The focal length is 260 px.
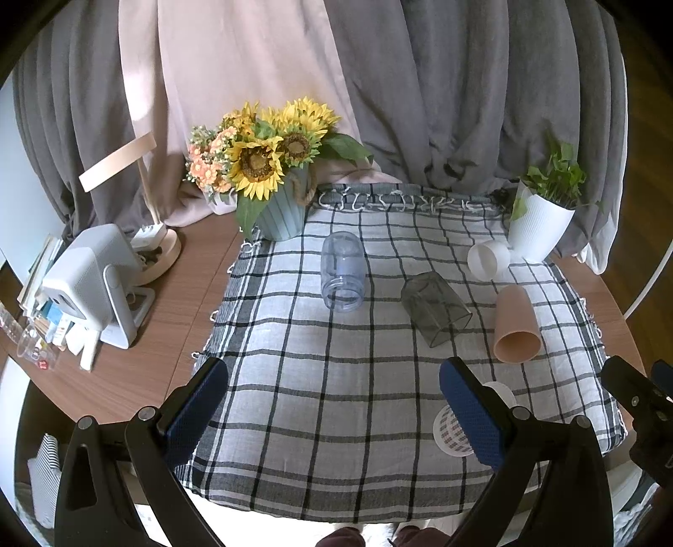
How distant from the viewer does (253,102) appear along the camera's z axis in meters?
0.42

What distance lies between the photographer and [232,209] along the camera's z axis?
0.63 m

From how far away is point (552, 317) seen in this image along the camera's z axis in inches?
13.60

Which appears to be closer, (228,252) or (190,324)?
(190,324)

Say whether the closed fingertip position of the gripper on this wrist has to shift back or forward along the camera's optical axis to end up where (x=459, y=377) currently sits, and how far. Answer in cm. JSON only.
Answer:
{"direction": "back", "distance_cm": 4.4}

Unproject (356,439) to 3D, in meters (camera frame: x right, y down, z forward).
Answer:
(0.028, 0.178, 0.261)

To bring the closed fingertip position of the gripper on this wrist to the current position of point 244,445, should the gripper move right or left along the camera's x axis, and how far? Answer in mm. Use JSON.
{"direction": "left", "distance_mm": 106}

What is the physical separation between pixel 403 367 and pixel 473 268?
0.24 metres

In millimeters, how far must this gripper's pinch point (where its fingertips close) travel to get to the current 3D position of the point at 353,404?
197

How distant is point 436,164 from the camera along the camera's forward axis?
0.51 metres

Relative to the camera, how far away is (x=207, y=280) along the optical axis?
1.512 ft

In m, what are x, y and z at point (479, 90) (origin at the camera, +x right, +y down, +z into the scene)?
(0.282, -0.376, 0.329)

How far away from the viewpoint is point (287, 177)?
0.40 meters

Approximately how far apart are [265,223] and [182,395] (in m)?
0.45

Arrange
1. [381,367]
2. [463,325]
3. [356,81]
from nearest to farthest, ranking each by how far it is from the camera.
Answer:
1. [381,367]
2. [463,325]
3. [356,81]

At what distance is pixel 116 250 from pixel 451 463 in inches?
22.19

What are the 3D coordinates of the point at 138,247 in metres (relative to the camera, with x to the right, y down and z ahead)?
(-0.452, -0.088, 0.470)

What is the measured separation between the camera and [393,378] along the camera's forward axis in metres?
0.31

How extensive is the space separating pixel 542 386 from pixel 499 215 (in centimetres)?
43.8

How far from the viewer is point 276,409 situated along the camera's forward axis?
29.0cm

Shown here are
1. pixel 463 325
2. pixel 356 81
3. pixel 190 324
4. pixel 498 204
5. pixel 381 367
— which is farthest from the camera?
pixel 498 204

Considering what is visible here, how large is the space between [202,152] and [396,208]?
1.415 ft

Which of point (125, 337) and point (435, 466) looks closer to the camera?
point (435, 466)

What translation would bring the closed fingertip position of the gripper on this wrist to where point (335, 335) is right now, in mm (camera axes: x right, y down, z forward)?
(4, 36, 230)

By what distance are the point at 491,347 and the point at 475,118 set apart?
43.6 centimetres

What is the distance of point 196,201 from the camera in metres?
0.62

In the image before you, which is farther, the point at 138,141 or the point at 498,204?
the point at 498,204
